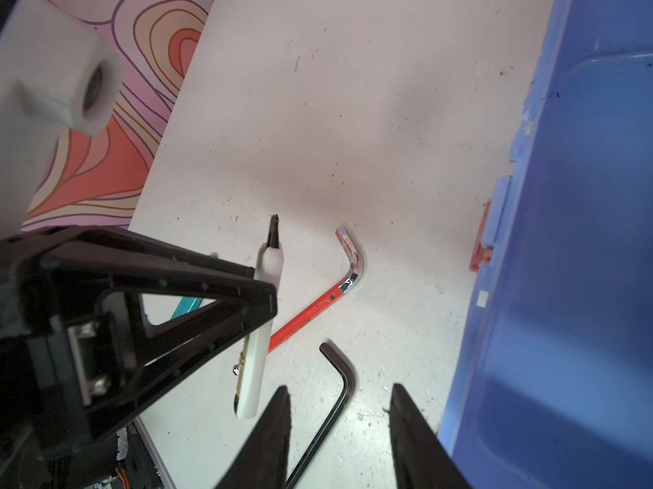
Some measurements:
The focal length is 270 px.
1. Is the black hex key located at (347, 381) further away from the camera than the spot at pixel (582, 305)? Answer yes or no.
yes
2. For this image, determine the depth of the spot at pixel (84, 397). No need to be exact.
Its depth is about 4 inches.
3. From the camera, how far is the spot at pixel (417, 360)? No need to be exact.
Looks like 8 inches.
